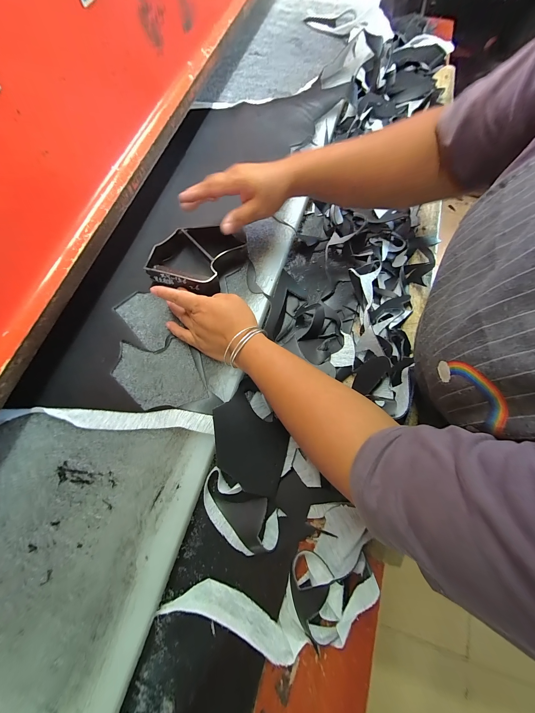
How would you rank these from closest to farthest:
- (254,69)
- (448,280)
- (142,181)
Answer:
(448,280), (142,181), (254,69)

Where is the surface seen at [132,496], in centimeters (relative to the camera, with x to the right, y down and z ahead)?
(-16.3, 16.9, 29.0)

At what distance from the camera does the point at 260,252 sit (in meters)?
0.405

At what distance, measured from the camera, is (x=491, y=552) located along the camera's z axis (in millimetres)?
113

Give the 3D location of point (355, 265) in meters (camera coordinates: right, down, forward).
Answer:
(0.156, -0.162, 0.425)

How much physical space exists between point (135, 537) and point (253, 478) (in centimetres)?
14.8

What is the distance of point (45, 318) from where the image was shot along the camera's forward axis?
0.299 meters

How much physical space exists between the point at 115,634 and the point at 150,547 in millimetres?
75

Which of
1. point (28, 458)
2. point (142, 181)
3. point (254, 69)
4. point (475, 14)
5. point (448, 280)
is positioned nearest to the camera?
point (448, 280)

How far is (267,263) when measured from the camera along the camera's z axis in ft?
1.312

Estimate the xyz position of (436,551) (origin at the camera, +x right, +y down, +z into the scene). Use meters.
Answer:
(0.097, 0.112, 0.138)

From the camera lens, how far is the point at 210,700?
256mm

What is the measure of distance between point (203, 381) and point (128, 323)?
15.0cm

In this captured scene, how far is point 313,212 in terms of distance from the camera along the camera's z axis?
0.473 metres

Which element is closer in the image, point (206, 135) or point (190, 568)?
point (190, 568)

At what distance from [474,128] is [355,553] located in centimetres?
45.8

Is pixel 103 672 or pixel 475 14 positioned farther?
pixel 475 14

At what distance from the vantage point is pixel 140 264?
0.403 metres

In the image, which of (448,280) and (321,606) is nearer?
(448,280)

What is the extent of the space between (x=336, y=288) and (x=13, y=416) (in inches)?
19.65

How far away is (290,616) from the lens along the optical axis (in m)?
0.264

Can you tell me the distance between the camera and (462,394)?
6.75 inches

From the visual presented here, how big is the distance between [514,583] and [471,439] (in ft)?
0.221
